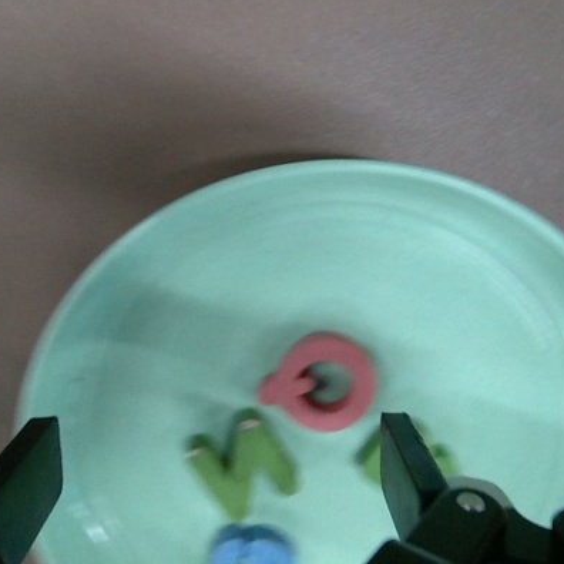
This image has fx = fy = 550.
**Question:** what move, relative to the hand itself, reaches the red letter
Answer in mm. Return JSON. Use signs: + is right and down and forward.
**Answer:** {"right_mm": 32, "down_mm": -4, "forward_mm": 22}

